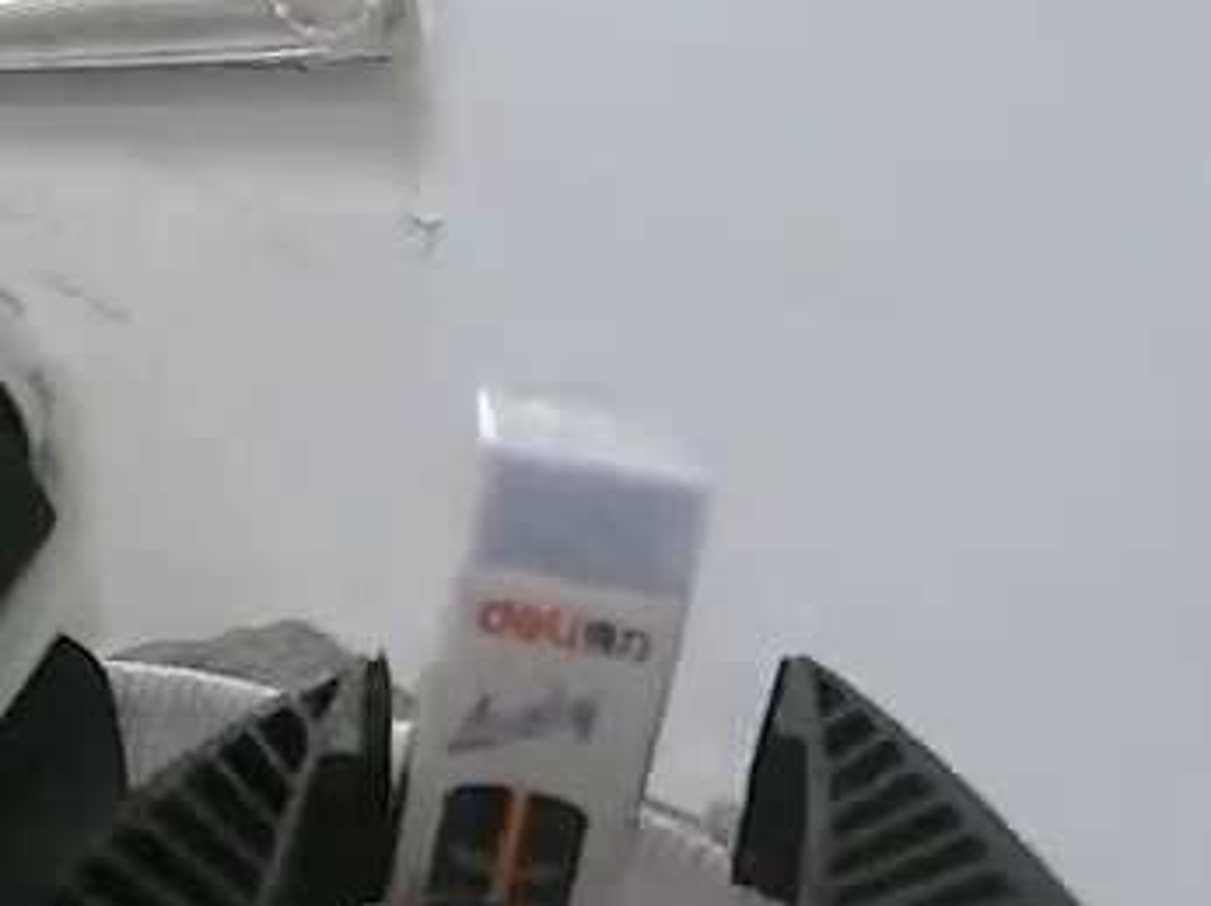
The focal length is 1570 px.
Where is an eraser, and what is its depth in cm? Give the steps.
Pixel: (558, 767)
Edges: (403, 804), (626, 850)
Span in pixels = √((626 - 403)² + (850 - 804)²) = 228 px
Actual span ≈ 1.7 cm
Distance from the camera = focal length × actual span / span in pixels = 1570 × 1.7 / 228 = 11.7 cm
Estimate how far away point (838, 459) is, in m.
0.451
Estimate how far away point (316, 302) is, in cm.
60.6
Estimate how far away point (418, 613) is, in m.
0.602
